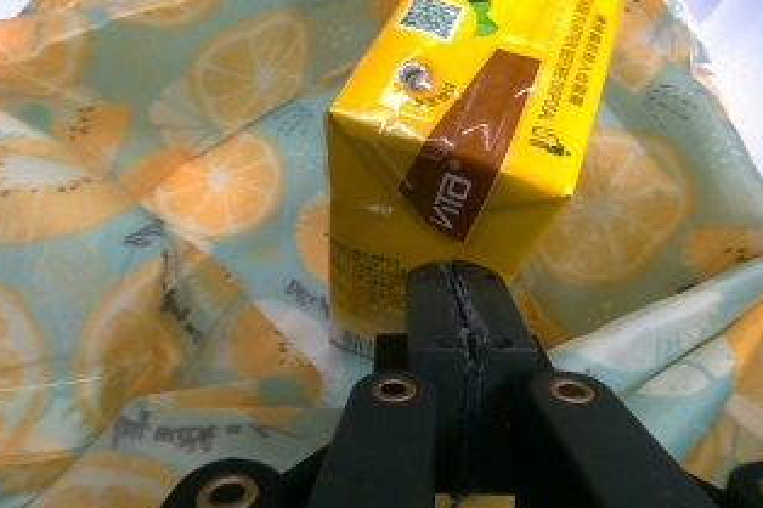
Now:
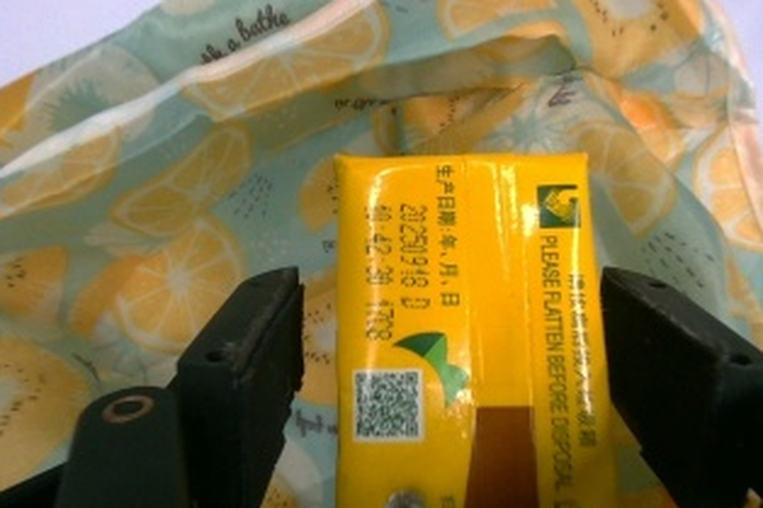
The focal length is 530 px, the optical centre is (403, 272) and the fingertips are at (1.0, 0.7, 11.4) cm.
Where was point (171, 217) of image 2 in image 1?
[234, 94]
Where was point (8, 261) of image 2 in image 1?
[81, 105]
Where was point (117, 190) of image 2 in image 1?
[213, 26]
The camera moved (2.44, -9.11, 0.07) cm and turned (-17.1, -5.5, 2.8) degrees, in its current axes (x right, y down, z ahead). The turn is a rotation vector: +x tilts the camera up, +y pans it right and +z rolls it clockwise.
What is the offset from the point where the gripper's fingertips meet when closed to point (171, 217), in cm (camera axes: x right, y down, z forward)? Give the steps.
Match in image 1: (234, 94)
Lens distortion: small
Without the rotation = (234, 94) rotated by (17.1, 5.5, -2.8) degrees = (253, -90)
Parallax in y = -90 - 217 = -307 px
Pixels from centre = -90 - 272 = -362 px
Depth = (focal length · move down - pixels from centre · move ahead) / parallax = (530 · (-9.11) - (-362) · 0.07) / (-307) = (-4828.3 - (-25.34)) / (-307) = -4802.96 / (-307) = 15.6 cm
Right of the camera = (x - centre x) · depth / focal length = (171 - 403) · 15.6 / 530 = -6.8 cm
Down from the camera = (y - centre y) · depth / focal length = (217 - 272) · 15.6 / 530 = -1.6 cm
From the fingertips = (right, down, depth) - fingertips = (-6.8, -1.6, 15.6) - (1.0, 0.7, 11.4) = (-7.8, -2.3, 4.2) cm
Would closing now pinch that exact spot? no
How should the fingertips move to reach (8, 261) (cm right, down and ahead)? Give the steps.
Match in image 1: (81, 105)
Lens distortion: small
Without the rotation = (81, 105) rotated by (17.1, 5.5, -2.8) degrees = (94, -59)
Parallax in y = -59 - 261 = -320 px
Pixels from centre = -59 - 272 = -331 px
Depth = (focal length · move down - pixels from centre · move ahead) / parallax = (530 · (-9.11) - (-331) · 0.07) / (-320) = (-4828.3 - (-23.17)) / (-320) = -4805.13 / (-320) = 15.0 cm
Right of the camera = (x - centre x) · depth / focal length = (8 - 403) · 15.0 / 530 = -11.2 cm
Down from the camera = (y - centre y) · depth / focal length = (261 - 272) · 15.0 / 530 = -0.3 cm
From the fingertips = (right, down, depth) - fingertips = (-11.2, -0.3, 15.0) - (1.0, 0.7, 11.4) = (-12.2, -1.0, 3.6) cm
Would closing now pinch that exact spot? no
